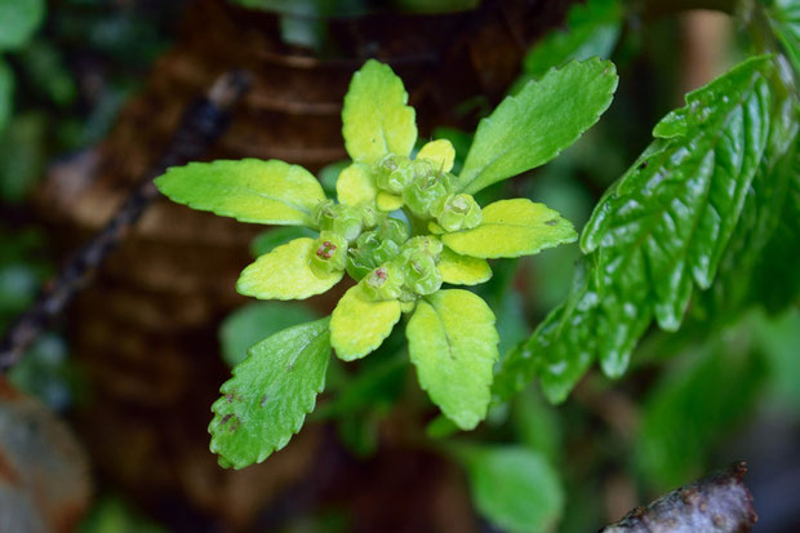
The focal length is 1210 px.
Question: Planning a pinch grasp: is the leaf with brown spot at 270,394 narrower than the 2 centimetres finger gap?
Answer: Yep

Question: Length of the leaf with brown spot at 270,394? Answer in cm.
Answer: 1.5 centimetres

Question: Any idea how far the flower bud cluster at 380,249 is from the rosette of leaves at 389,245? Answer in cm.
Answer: 0.1 centimetres

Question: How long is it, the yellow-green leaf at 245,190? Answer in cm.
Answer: 1.5 centimetres

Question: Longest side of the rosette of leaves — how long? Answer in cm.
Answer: 4.6 centimetres

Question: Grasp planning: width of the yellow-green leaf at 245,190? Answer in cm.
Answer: 0.6 centimetres

